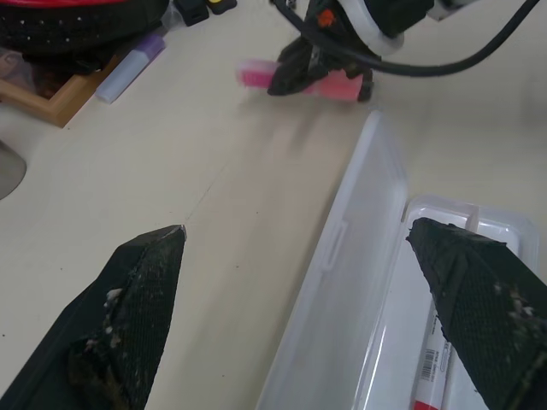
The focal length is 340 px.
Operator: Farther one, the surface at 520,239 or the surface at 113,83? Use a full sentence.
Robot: Of the surface at 520,239 and the surface at 113,83, the more remote from the camera is the surface at 113,83.
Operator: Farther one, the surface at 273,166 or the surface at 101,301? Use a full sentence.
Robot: Of the surface at 273,166 and the surface at 101,301, the more remote from the camera is the surface at 273,166.
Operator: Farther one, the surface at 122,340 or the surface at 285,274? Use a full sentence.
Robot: Of the surface at 122,340 and the surface at 285,274, the more remote from the camera is the surface at 285,274.
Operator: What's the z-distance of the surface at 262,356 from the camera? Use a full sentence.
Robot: The distance from the camera to the surface at 262,356 is 23.6 cm.
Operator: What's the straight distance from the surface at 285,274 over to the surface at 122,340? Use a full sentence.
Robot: The estimated distance from the surface at 122,340 to the surface at 285,274 is 20.7 cm.
